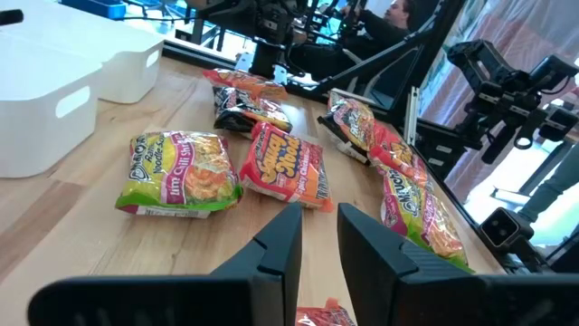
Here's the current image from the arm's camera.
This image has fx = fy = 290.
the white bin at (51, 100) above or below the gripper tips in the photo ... Above
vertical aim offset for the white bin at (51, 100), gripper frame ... Up: 0.9 in
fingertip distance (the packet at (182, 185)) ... 7.9 in
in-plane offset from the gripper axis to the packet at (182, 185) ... Left: 4.5 in and down: 2.2 in
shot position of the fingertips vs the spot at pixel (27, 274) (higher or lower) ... Higher
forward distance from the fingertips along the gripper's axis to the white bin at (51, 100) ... 6.1 in
